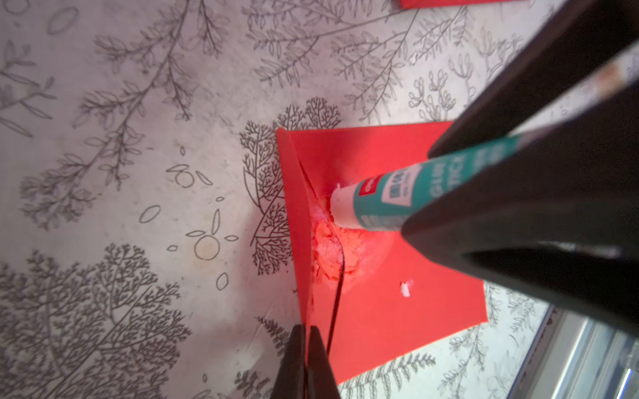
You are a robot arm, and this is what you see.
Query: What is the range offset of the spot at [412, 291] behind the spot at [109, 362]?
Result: 36 mm.
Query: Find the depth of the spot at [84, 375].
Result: 75 mm.
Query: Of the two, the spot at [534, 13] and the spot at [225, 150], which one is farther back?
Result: The spot at [534, 13].
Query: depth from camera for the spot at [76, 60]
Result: 73 mm.
